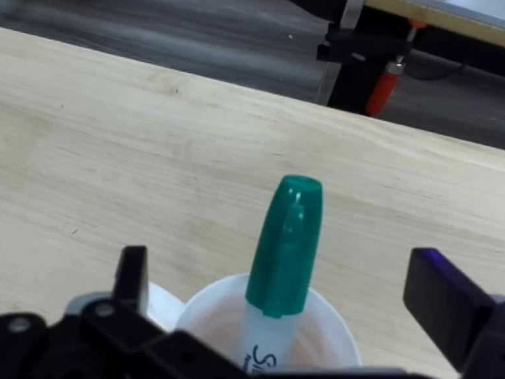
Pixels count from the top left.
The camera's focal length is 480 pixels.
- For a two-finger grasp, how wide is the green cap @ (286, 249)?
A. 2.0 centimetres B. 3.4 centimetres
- A
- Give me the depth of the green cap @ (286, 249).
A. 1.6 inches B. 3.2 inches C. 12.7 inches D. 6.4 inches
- D
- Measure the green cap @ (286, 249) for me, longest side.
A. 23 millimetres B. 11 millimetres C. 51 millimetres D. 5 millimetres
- C
